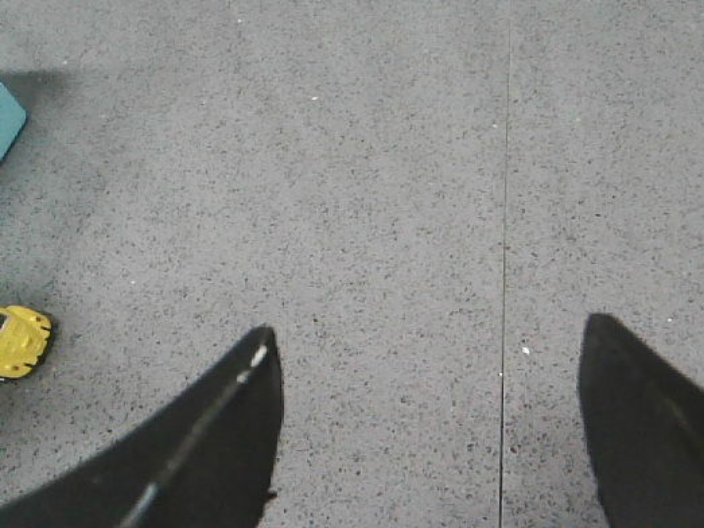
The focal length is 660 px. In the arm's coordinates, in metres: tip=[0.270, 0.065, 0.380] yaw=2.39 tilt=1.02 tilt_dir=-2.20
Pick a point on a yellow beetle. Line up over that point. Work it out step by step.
Yellow beetle: at (24, 329)
Where the gripper would land: below the picture
Error right in the picture ≈ -0.314 m
Error up in the picture ≈ 0.146 m
Picture right, in the arm's axes = (cos(yaw), sin(yaw)) = (cos(2.39), sin(2.39)) = (-0.731, 0.683)
Picture up, in the arm's axes = (-sin(yaw), cos(yaw)) = (-0.683, -0.731)
Move = error right × picture right + error up × picture up = -0.314 × (-0.731, 0.683) + 0.146 × (-0.683, -0.731) = (0.130, -0.321) m
Target = tip + move = (0.270, 0.065) + (0.130, -0.321) = (0.400, -0.256) m
Distance to move = √(0.130² + (-0.321)²) = 0.346 m
Lined up before moving (within 0.02 m)? 0.346 ≥ 0.02, so no
